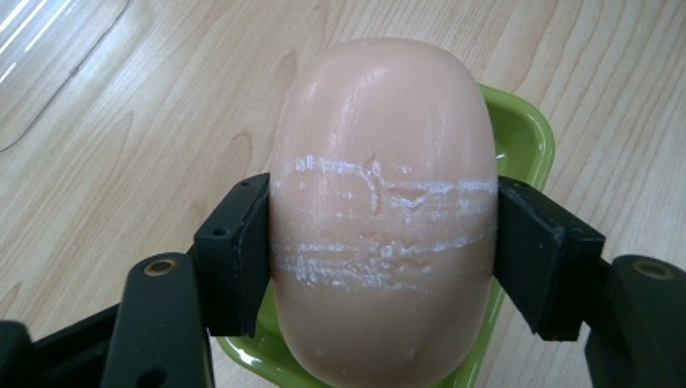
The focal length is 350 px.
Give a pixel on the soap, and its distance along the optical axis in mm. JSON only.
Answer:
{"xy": [382, 210], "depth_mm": 69}

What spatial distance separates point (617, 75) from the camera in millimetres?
168

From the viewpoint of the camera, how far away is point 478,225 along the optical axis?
74 mm

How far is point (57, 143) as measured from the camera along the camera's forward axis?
188mm

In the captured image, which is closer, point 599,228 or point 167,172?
point 599,228

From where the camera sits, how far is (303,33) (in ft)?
0.62

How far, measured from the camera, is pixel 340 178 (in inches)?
2.75

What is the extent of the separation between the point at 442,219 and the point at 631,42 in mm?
178

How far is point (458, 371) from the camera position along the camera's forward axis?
0.12 metres

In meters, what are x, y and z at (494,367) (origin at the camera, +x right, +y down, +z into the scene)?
(0.061, 0.070, 0.142)

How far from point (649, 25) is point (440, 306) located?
198mm

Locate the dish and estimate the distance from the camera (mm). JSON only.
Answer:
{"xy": [518, 138], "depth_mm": 134}

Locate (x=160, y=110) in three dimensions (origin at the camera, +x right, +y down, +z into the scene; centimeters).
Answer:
(-9.7, -4.5, 18.6)

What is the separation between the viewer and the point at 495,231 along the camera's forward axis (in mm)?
81

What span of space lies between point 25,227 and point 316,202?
0.19m

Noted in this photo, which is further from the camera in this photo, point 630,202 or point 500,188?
point 630,202

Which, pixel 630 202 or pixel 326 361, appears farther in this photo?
pixel 630 202

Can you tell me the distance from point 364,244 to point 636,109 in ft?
0.56

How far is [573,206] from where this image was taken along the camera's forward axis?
0.506ft
